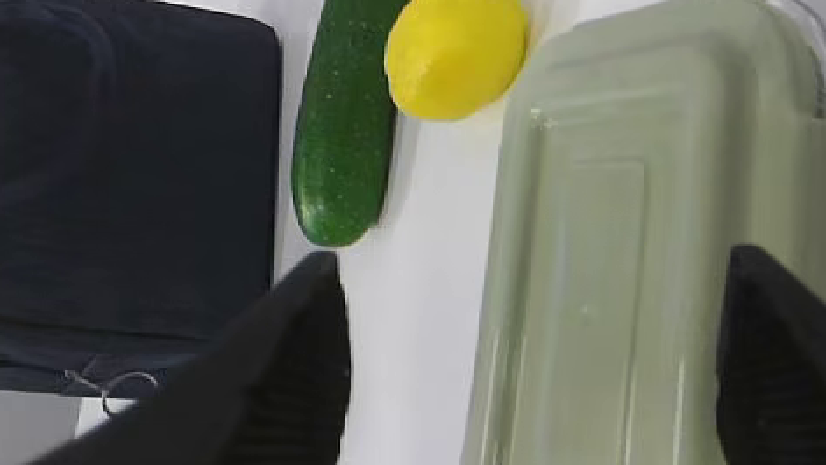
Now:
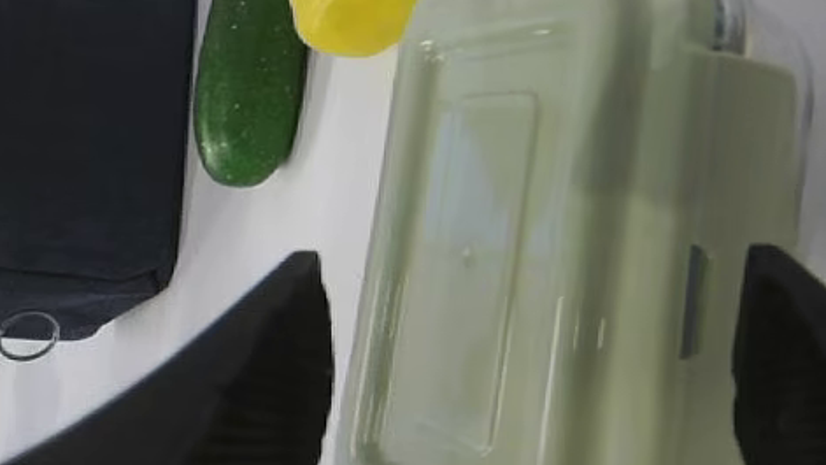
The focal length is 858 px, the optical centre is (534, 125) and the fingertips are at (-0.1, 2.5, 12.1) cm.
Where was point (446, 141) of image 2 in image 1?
[558, 205]
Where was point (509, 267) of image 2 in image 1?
[629, 325]
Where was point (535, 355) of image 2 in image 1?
[663, 411]
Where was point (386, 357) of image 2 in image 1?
[507, 413]
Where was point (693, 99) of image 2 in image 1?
[803, 166]
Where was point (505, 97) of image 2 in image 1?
[616, 163]
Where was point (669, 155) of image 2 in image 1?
[782, 220]
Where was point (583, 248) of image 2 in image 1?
[704, 308]
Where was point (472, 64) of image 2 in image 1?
[581, 131]
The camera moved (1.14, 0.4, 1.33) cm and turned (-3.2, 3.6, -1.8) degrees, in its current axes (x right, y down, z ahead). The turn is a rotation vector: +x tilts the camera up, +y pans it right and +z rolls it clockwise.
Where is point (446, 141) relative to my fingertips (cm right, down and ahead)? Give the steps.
In image 1: (558, 205)
Lens distortion: small
Without the rotation = (558, 205) rotated by (3.2, -3.6, 1.8) degrees = (502, 157)
Parallax in x = 502 - 446 = 56 px
Pixels from centre = 502 - 534 = -32 px
Depth = (focal length * move right - pixels from centre * move ahead) / parallax = (858 * 1.14 - (-32) * 1.33) / 56 = (978.12 - (-42.56)) / 56 = 1020.68 / 56 = 18.2 cm
Right of the camera = (x - centre x) * depth / focal length = (446 - 534) * 18.2 / 858 = -1.9 cm
Down from the camera = (y - centre y) * depth / focal length = (141 - 125) * 18.2 / 858 = 0.3 cm
Offset = (right, down, depth) - fingertips = (-1.9, 0.3, 18.2) - (-0.1, 2.5, 12.1) = (-1.8, -2.2, 6.1) cm
Is that point where the fingertips would close? no
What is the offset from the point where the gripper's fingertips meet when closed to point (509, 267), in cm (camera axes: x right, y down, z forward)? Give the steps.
In image 1: (629, 325)
Lens distortion: small
Without the rotation = (629, 325) rotated by (3.2, -3.6, 1.8) degrees = (568, 276)
Parallax in x = 568 - 509 = 59 px
Pixels from centre = 568 - 534 = 34 px
Depth = (focal length * move right - pixels from centre * move ahead) / parallax = (858 * 1.14 - 34 * 1.33) / 59 = (978.12 - 45.22) / 59 = 932.9 / 59 = 15.8 cm
Right of the camera = (x - centre x) * depth / focal length = (509 - 534) * 15.8 / 858 = -0.5 cm
Down from the camera = (y - centre y) * depth / focal length = (267 - 125) * 15.8 / 858 = 2.6 cm
Offset = (right, down, depth) - fingertips = (-0.5, 2.6, 15.8) - (-0.1, 2.5, 12.1) = (-0.4, 0.1, 3.7) cm
Is that point where the fingertips would close? no
